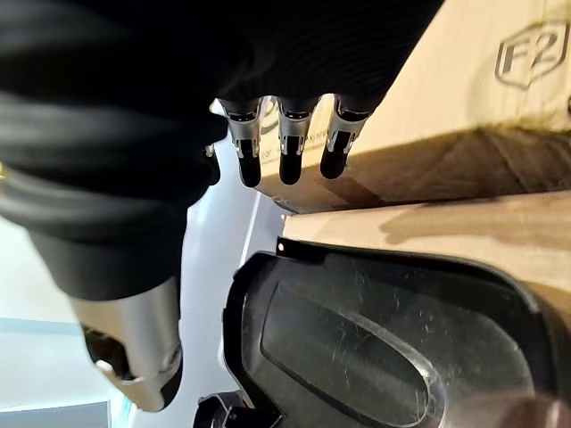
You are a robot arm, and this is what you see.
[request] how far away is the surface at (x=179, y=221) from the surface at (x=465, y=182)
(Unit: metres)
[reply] Estimated: 0.149 metres.
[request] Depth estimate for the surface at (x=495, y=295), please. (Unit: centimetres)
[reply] Estimated at 12.6 centimetres.
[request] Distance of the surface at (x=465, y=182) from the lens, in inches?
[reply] I'd say 5.8 inches.
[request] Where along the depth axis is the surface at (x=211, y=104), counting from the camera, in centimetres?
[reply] About 6.1 centimetres from the camera.
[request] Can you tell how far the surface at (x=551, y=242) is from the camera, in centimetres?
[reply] Estimated at 11.4 centimetres.
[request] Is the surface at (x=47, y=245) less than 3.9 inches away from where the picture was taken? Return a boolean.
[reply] true
